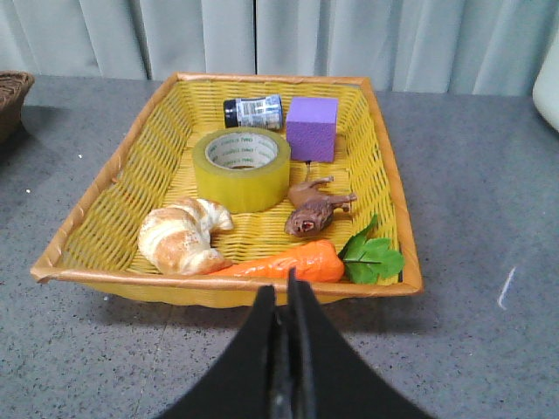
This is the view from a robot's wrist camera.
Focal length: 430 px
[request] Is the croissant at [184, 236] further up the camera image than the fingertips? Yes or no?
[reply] Yes
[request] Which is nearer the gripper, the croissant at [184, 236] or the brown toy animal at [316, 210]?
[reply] croissant
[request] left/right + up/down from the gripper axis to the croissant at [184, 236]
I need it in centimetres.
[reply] 8.4 left, 8.9 down
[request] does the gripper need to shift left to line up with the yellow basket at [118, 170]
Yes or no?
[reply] Yes
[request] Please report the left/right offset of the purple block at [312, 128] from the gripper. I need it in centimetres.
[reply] 3.7 right
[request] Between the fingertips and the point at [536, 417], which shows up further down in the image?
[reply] The point at [536, 417]
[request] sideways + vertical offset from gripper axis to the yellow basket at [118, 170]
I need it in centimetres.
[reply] 17.2 left, 6.0 down
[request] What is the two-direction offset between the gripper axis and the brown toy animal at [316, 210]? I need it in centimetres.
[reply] 3.4 right, 8.7 down
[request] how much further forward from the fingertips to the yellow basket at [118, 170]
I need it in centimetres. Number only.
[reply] 33.5
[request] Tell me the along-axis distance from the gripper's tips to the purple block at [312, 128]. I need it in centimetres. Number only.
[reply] 41.6
